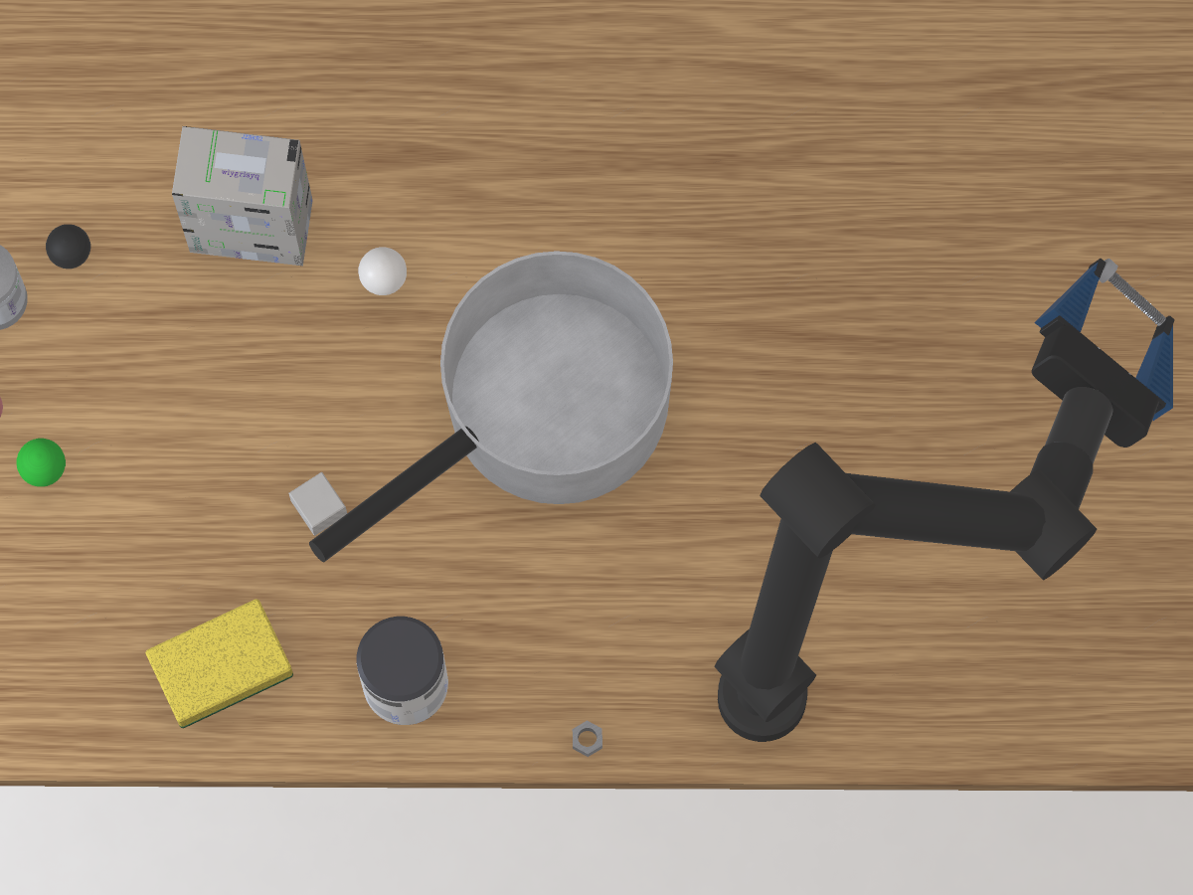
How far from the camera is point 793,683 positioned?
4055 millimetres

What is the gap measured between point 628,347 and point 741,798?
703 millimetres

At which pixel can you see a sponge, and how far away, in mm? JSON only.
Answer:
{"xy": [220, 663], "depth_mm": 4180}

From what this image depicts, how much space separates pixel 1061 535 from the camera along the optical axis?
373.0cm

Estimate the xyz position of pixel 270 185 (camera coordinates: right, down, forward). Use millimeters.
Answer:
(-278, -224, 4141)

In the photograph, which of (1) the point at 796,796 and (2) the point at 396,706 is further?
(1) the point at 796,796

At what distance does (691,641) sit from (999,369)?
36.7cm

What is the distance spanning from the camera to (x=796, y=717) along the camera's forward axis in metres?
4.16

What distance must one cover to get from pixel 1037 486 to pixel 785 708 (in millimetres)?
448

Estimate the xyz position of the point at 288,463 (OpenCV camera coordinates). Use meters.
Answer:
(-0.271, 0.014, 4.258)

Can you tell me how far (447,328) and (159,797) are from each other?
852mm

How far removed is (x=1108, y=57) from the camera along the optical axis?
4.35m

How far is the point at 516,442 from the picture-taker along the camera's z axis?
4.26 metres

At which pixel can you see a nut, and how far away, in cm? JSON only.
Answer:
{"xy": [593, 729], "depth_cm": 418.1}

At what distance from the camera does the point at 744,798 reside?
4.82m

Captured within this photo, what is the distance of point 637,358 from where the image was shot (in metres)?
4.28

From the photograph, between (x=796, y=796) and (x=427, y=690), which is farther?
(x=796, y=796)

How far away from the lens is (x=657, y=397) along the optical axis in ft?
13.99
